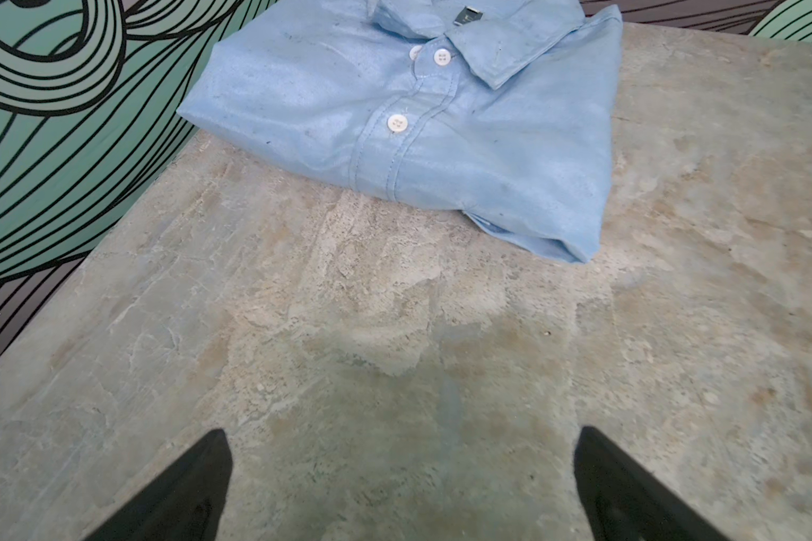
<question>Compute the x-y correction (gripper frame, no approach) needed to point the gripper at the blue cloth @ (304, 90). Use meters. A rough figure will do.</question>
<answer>left 0.06, up 0.06</answer>
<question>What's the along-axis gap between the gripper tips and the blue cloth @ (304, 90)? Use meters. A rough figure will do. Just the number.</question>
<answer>0.18</answer>
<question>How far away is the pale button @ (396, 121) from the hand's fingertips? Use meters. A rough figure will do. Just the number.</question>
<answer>0.16</answer>
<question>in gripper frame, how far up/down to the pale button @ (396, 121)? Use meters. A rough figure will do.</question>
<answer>up 0.05</answer>
